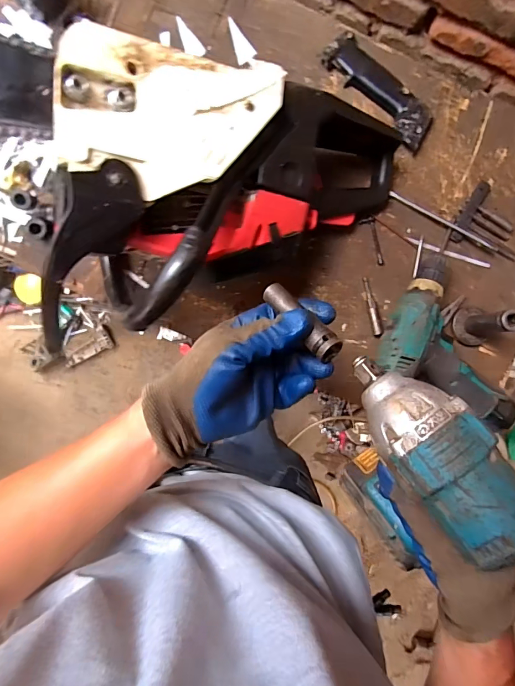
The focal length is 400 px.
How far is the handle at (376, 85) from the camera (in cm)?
54.7
